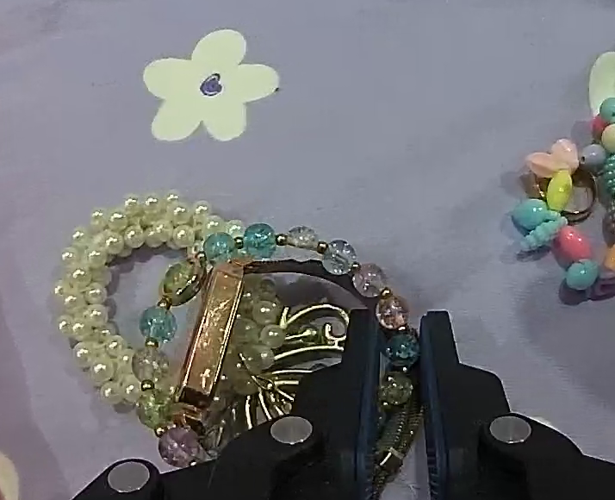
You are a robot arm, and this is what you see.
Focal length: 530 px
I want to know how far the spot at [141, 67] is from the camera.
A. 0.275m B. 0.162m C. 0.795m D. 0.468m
B. 0.162m
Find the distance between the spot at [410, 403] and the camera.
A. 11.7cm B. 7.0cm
A. 11.7cm
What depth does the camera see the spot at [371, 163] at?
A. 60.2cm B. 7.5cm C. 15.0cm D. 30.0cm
C. 15.0cm
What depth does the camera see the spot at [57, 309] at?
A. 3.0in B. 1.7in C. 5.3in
C. 5.3in
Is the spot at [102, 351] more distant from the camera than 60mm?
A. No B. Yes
B. Yes
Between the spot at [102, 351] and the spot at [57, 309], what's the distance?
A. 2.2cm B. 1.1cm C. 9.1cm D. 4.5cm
A. 2.2cm
